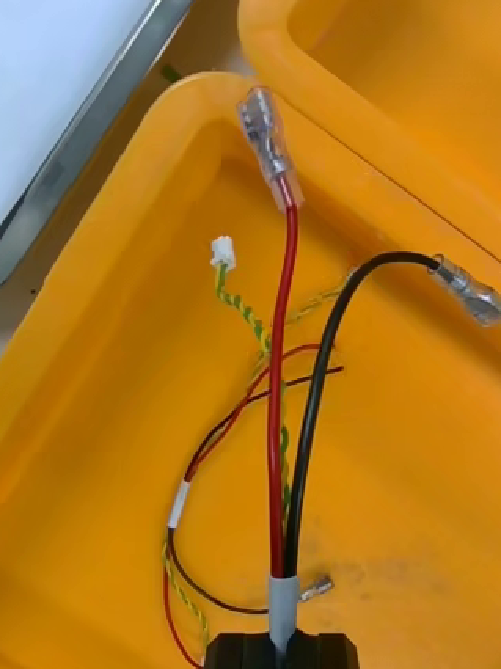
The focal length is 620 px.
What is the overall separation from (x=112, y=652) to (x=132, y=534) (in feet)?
0.215

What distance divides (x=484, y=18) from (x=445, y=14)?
16mm

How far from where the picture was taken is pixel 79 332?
225mm

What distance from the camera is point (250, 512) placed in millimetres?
289

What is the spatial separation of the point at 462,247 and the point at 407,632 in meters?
0.199

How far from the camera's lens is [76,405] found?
0.286 meters

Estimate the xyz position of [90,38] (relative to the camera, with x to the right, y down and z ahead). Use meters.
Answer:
(-0.065, -0.121, 0.258)

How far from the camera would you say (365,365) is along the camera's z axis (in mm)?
275

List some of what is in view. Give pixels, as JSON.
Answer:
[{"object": "cable", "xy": [277, 371]}]

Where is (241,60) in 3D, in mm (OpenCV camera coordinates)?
(-4, -113, 258)

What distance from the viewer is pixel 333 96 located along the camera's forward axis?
7.70 inches

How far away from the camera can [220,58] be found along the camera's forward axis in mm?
258

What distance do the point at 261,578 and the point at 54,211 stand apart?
190 mm

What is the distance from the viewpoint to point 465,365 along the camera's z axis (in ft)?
0.893

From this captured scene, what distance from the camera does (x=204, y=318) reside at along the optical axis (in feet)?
0.904

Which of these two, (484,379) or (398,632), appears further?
(398,632)

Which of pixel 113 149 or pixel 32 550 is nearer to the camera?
pixel 113 149

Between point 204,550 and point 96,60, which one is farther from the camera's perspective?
point 204,550
